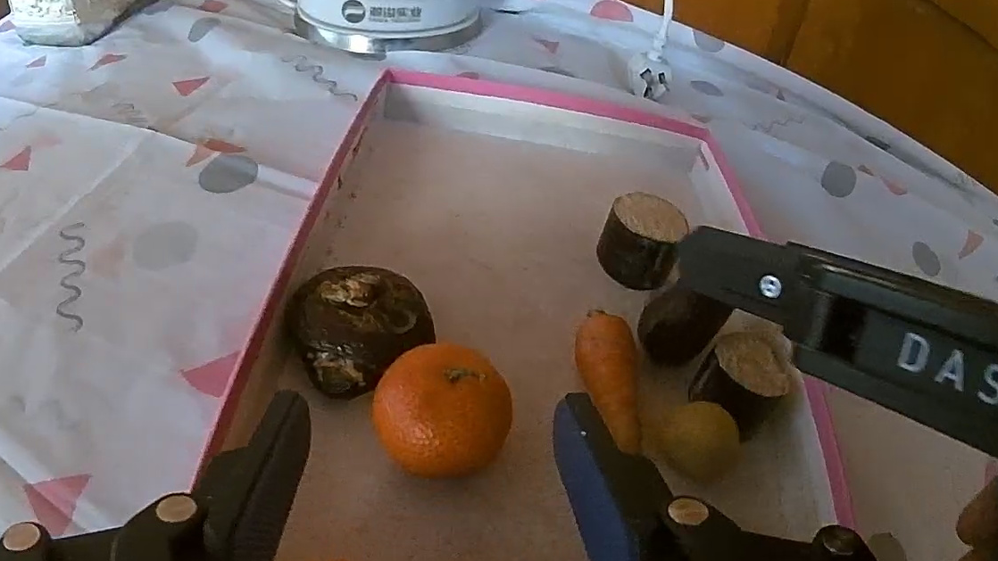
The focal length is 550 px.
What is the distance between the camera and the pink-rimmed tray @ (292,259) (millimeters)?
Around 182 mm.

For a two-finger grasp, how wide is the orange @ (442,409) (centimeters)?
3.8 cm, roughly.

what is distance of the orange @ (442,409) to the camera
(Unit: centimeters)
The camera is 13.7 cm from the orange @ (442,409).

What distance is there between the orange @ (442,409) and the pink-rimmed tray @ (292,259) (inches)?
About 3.0 in apart.

